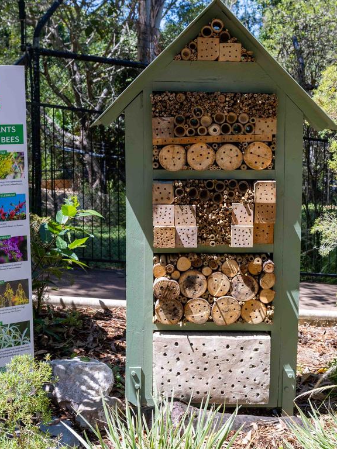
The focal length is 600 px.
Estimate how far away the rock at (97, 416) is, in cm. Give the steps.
Opposite edges: (76, 412), (123, 412)
True size ~ 31.6 cm
Size in the image = 123 - 76 = 47 px
Depth = focal length * true size / size in the image = 600 * 31.6 / 47 = 403.4 cm
